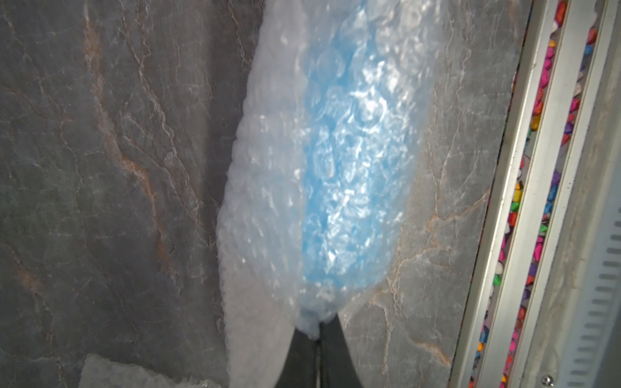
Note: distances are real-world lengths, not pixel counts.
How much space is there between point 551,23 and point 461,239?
0.532 feet

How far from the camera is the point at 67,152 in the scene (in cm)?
15.0

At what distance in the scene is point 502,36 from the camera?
0.507 ft

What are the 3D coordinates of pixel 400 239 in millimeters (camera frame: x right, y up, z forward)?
(69, -35, 170)

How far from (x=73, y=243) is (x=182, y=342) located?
105 mm

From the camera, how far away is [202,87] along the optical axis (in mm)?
149

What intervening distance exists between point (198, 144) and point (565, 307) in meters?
0.325

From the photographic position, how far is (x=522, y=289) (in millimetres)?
185

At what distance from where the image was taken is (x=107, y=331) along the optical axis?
0.551 ft

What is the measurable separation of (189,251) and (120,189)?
2.47 inches

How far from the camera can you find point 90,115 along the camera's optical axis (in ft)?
0.483

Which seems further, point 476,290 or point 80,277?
point 476,290

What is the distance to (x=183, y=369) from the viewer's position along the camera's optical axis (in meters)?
0.175

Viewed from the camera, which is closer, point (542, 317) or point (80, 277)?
point (80, 277)

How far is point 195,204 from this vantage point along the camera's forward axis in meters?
0.159

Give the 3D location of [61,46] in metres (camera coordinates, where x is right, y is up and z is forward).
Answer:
(-0.164, 0.088, 0.141)
